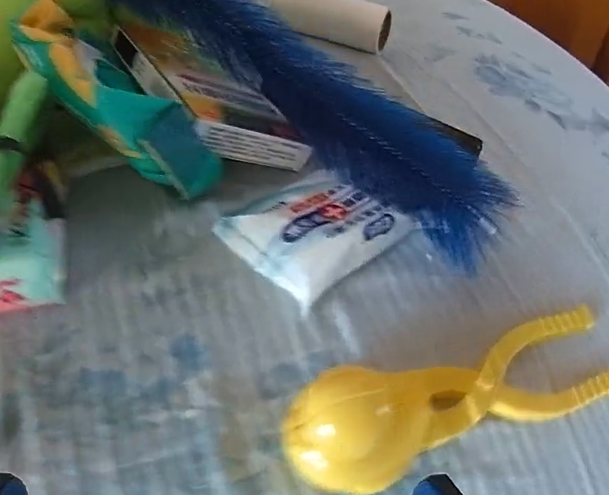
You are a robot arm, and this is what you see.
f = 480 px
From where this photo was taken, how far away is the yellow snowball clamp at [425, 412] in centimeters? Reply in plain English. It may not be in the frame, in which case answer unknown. 17.8 cm.
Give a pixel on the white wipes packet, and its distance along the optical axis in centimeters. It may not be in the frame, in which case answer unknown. [316, 228], 23.5 cm
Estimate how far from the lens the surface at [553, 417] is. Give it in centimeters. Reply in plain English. I'd say 20.8 cm.
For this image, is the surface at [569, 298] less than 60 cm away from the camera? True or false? True.
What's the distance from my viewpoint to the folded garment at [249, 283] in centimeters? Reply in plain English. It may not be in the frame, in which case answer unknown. unknown
